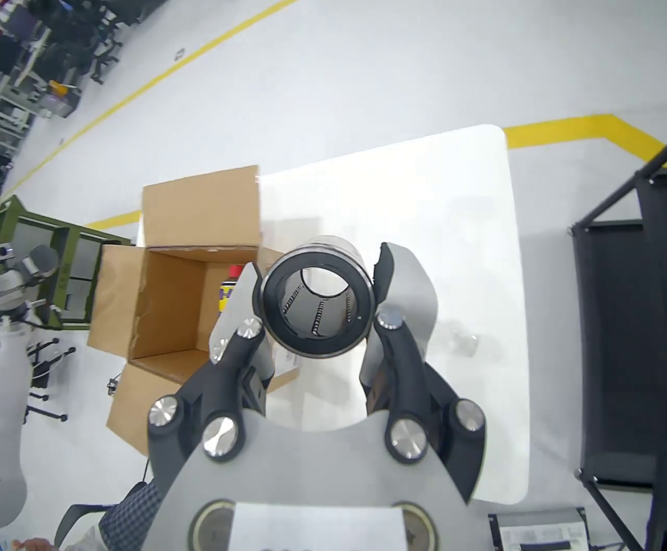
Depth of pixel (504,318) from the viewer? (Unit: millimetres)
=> Approximately 362 millimetres.
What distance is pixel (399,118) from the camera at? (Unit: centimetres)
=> Approximately 119.8 centimetres.
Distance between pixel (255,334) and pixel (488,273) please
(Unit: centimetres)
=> roughly 40.4 centimetres
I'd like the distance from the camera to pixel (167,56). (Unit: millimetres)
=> I'd estimate 2417 millimetres.
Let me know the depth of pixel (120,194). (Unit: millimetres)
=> Roughly 2128 millimetres from the viewpoint.
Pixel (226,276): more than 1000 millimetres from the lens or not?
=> no
